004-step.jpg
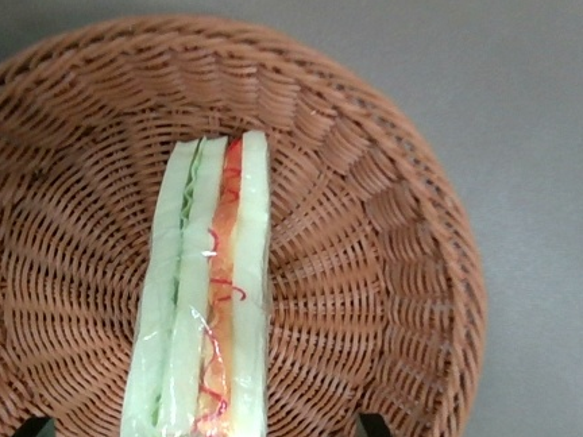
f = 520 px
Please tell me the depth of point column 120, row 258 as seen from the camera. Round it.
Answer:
28 centimetres
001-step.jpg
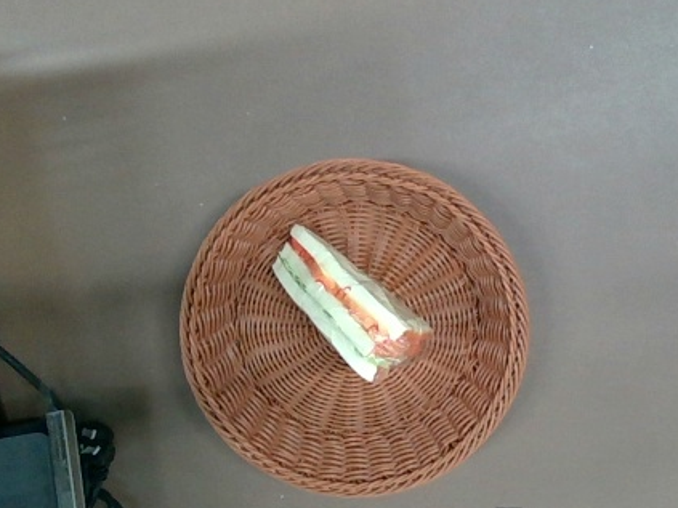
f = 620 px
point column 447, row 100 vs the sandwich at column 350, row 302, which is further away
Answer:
point column 447, row 100
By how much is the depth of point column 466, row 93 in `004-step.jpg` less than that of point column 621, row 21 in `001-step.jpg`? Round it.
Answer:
24 centimetres
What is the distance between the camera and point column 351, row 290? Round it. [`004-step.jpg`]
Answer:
28 centimetres
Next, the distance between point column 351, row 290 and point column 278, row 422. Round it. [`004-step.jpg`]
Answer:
9 centimetres
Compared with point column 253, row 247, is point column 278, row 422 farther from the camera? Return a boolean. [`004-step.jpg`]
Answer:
true
